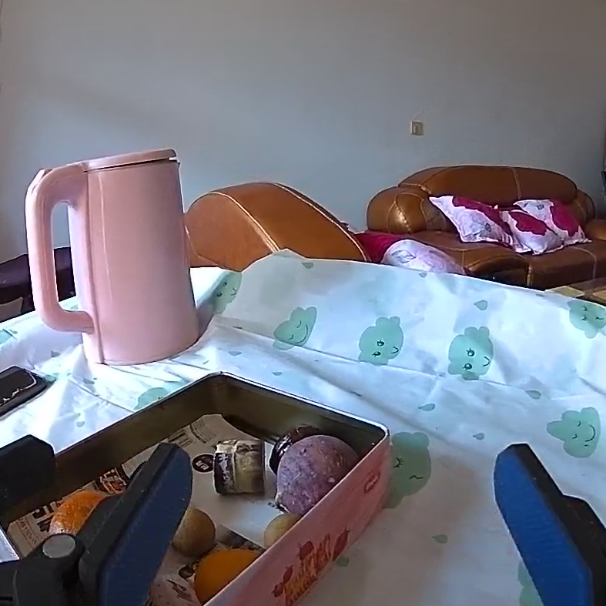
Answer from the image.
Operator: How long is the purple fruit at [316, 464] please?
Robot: 0.048 m.
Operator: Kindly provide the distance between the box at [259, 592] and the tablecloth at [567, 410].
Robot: 0.294 m.
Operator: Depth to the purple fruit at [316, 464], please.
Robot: 0.236 m.
